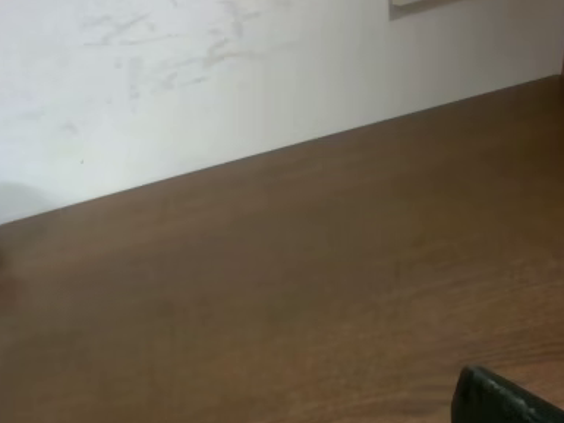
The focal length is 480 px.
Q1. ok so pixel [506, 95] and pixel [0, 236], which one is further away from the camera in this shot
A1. pixel [506, 95]

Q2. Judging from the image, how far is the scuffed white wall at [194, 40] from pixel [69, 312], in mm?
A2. about 340 millimeters

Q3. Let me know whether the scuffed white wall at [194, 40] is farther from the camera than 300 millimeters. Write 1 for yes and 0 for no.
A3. 1

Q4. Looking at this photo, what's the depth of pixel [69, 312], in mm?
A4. about 402 millimeters

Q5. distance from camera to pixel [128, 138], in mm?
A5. about 584 millimeters

